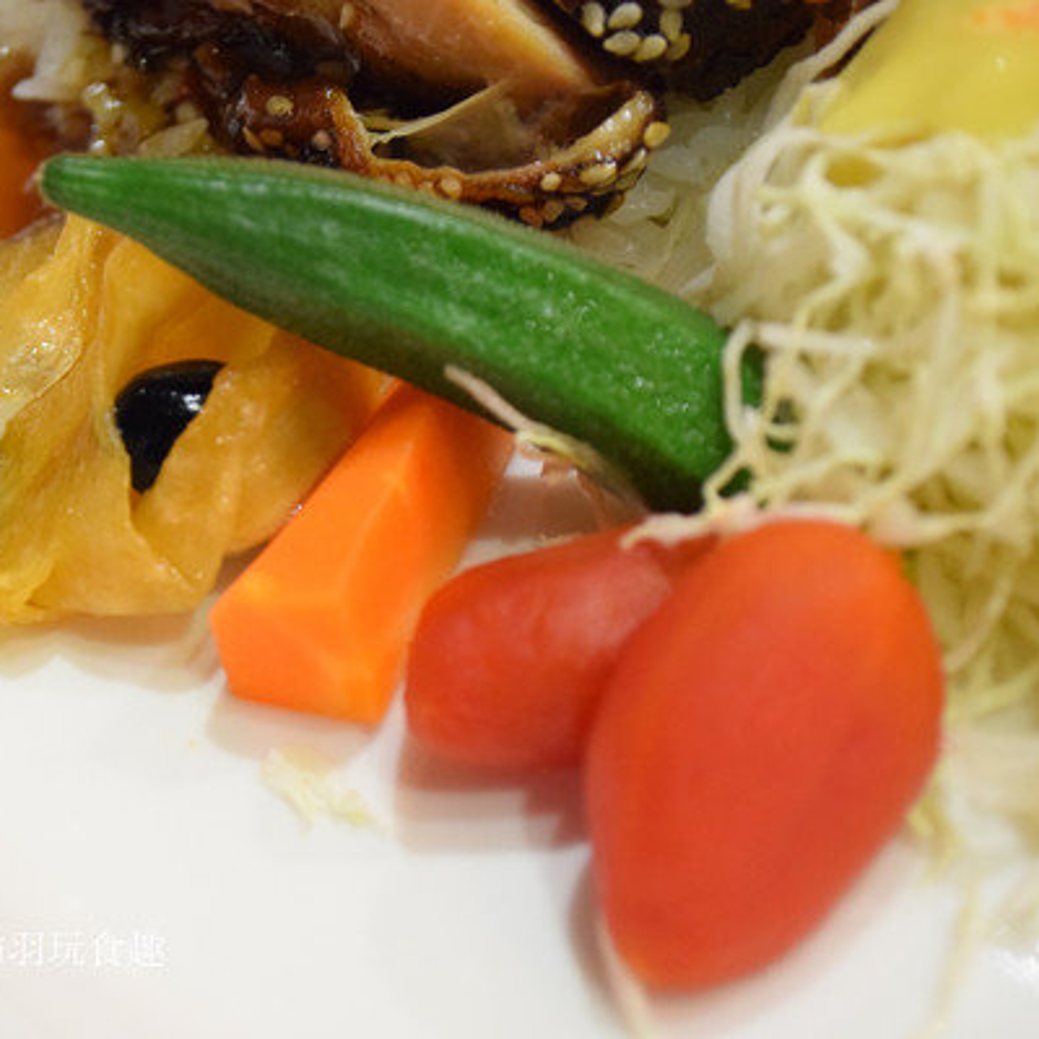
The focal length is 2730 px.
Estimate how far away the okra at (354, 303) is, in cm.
26.6
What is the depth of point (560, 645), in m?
0.24
